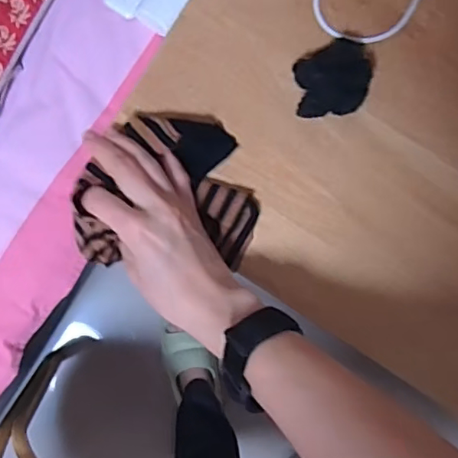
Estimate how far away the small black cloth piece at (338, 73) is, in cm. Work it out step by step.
Opposite edges: (292, 72), (374, 72)
Physical span: about 6.1 cm
Apparent span = 374 - 292 = 82 px
Focal length: about 560 px
Distance = focal length * physical span / apparent span = 560 * 6.1 / 82 = 41.7 cm
